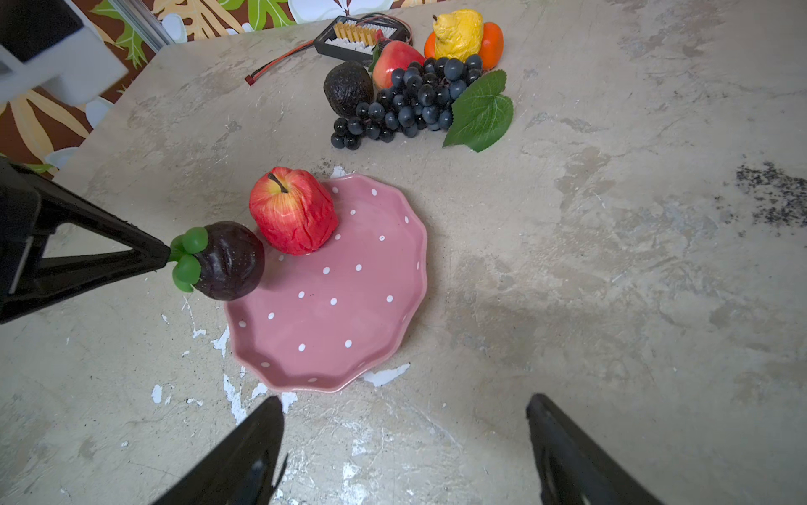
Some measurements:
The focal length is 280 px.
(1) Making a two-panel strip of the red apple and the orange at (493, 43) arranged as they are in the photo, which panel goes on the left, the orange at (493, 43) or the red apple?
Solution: the red apple
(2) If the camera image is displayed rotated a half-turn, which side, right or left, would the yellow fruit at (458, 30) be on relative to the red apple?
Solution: left
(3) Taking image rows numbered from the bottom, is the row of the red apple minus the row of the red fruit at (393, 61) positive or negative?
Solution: negative
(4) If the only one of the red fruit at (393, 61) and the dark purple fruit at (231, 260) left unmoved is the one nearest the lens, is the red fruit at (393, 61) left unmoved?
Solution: no
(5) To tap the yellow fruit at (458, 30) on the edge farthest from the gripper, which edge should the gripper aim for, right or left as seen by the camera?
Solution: right
